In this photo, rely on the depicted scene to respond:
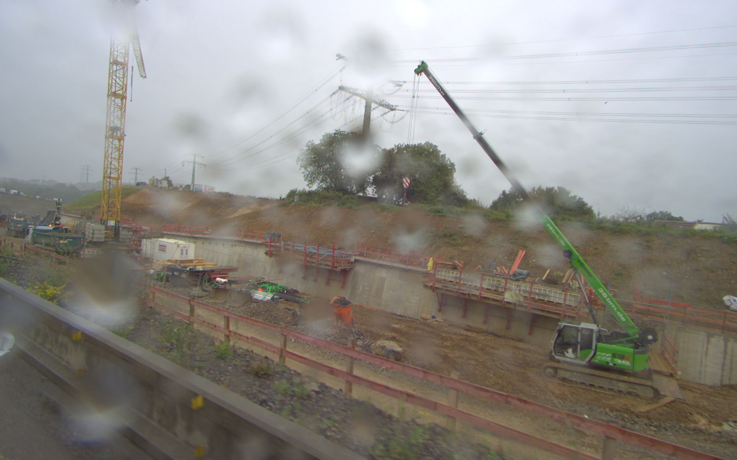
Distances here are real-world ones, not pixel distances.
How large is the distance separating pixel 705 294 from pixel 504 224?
17240 millimetres

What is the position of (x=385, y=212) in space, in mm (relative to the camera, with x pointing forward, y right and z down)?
(49058, 2001, -3509)

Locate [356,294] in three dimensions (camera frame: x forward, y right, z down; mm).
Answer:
(37040, -1343, 5155)

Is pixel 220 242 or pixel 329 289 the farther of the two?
pixel 220 242

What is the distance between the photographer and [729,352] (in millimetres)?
21968

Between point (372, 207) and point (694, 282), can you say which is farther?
point (372, 207)

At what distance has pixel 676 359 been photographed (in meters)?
19.4

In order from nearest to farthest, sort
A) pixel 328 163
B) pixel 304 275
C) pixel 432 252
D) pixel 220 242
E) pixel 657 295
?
1. pixel 657 295
2. pixel 432 252
3. pixel 304 275
4. pixel 220 242
5. pixel 328 163

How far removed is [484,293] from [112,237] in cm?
5051

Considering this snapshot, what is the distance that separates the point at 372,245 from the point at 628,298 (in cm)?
2357

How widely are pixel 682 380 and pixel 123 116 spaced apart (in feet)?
193

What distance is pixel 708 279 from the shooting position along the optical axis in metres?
26.9

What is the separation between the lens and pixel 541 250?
34.2 m

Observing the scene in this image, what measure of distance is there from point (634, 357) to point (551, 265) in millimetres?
15573

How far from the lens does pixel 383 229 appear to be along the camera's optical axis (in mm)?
44825

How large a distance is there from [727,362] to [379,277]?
964 inches

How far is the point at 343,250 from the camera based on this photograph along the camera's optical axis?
39379mm

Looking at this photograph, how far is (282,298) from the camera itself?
3177 cm

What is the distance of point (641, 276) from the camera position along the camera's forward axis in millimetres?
28657

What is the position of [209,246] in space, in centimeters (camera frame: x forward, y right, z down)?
(5358, -2280, 88)

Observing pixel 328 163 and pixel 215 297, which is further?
pixel 328 163

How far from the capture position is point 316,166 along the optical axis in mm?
70796

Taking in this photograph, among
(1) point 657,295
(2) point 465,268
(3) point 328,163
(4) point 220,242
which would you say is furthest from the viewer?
(3) point 328,163
